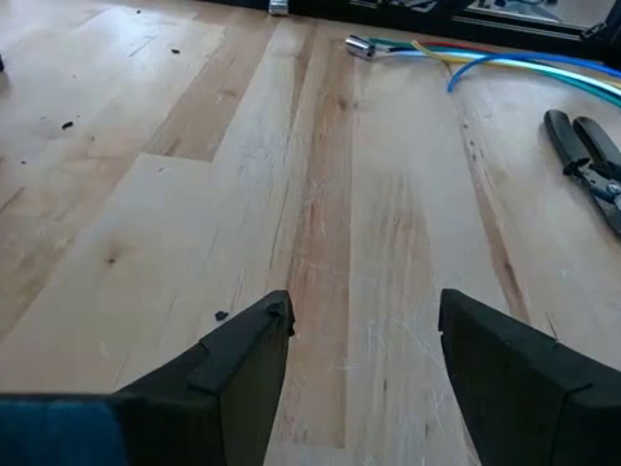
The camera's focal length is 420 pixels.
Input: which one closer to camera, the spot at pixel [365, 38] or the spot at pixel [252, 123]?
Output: The spot at pixel [252, 123]
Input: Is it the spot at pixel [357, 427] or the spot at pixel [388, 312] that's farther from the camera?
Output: The spot at pixel [388, 312]
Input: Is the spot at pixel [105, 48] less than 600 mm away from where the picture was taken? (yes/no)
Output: Yes
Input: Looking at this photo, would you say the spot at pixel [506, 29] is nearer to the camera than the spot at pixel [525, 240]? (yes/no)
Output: No
